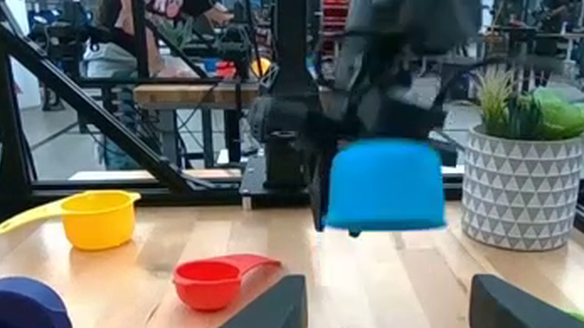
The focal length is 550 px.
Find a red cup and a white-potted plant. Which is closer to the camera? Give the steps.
Red cup: at (207, 278), depth ~ 50.0 cm
White-potted plant: at (525, 143), depth ~ 57.4 cm
Depths: 50.0 < 57.4
Answer: red cup
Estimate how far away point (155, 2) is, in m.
2.103
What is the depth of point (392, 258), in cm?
59.3
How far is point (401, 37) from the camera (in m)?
0.398
